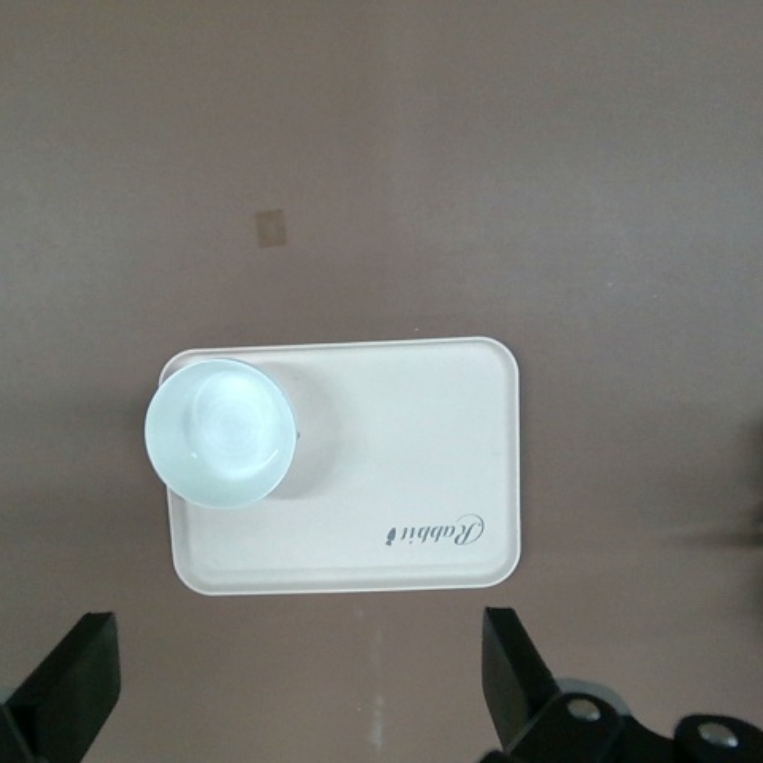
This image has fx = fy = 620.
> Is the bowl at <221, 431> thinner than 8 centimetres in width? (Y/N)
N.
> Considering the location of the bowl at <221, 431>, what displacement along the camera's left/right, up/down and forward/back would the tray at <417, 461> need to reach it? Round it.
17 centimetres to the left, 3 centimetres up, 1 centimetre back.
